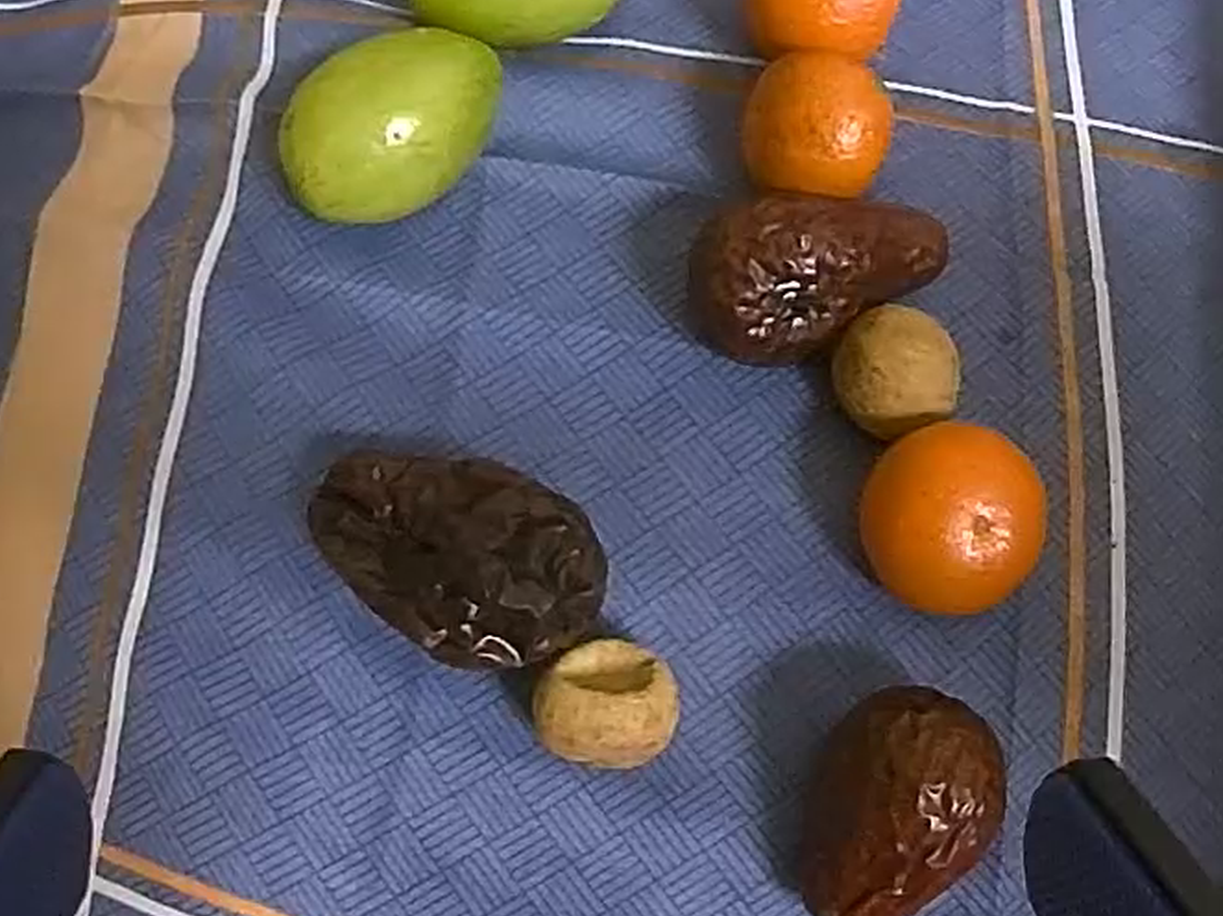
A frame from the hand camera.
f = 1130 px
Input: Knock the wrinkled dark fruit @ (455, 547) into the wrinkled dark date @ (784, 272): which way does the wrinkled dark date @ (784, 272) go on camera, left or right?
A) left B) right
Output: B
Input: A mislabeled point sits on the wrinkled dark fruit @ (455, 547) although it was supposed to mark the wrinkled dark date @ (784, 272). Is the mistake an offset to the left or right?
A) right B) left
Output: B
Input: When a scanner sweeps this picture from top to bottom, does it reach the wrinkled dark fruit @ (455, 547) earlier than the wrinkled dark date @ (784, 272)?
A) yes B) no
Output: B
